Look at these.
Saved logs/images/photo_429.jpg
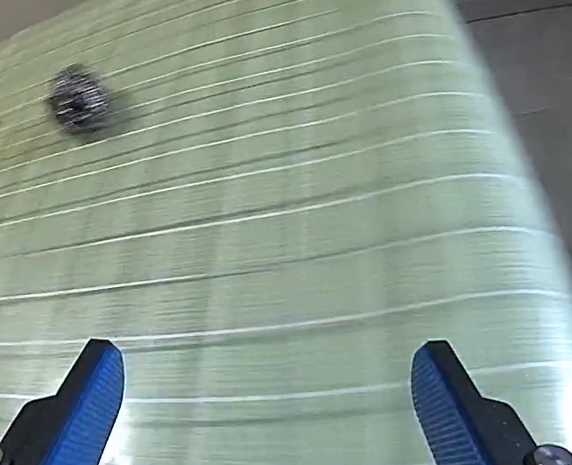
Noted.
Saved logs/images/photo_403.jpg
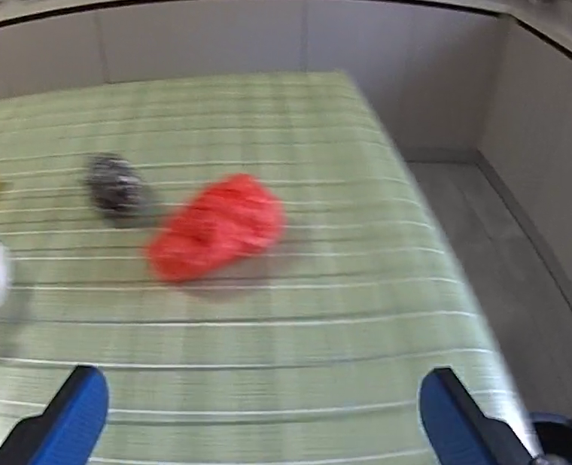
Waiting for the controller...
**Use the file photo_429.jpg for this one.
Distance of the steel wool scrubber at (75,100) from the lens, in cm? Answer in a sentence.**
The steel wool scrubber at (75,100) has a depth from the camera of 36.0 cm.

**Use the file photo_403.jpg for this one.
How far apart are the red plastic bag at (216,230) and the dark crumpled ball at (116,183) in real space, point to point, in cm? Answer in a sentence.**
The actual distance between the red plastic bag at (216,230) and the dark crumpled ball at (116,183) is close to 10.8 cm.

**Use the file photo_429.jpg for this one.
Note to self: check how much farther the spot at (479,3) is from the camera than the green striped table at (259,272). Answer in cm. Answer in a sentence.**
The camera's distance to the spot at (479,3) is greater than its distance to the green striped table at (259,272) by 141.5 cm.

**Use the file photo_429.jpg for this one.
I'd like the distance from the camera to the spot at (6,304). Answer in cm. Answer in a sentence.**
The estimated depth of the spot at (6,304) from the camera is 29.6 cm.

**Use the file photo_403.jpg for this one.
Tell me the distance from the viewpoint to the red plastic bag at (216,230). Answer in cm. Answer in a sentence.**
The camera is separated from the red plastic bag at (216,230) by 31.7 cm.

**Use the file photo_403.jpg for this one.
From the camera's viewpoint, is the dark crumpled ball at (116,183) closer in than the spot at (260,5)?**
yes

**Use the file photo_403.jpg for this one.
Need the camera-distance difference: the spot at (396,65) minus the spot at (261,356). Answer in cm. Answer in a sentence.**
The depth gap between the spot at (261,356) and the farther spot at (396,65) is 143.6 cm.

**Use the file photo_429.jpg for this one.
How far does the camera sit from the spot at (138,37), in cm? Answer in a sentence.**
The range from the camera to the spot at (138,37) is 47.0 cm.

